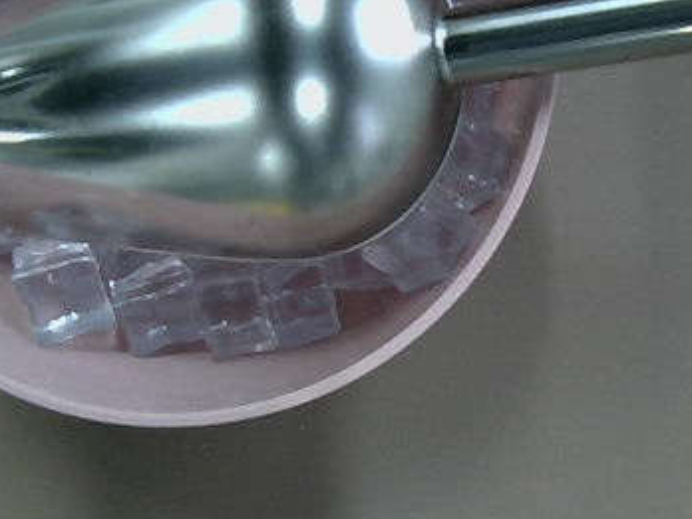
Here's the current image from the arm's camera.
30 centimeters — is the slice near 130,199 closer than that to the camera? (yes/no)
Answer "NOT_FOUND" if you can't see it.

NOT_FOUND

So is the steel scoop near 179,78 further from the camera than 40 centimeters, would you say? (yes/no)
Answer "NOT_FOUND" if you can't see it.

No

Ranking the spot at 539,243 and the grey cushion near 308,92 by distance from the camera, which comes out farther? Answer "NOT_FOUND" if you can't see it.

NOT_FOUND

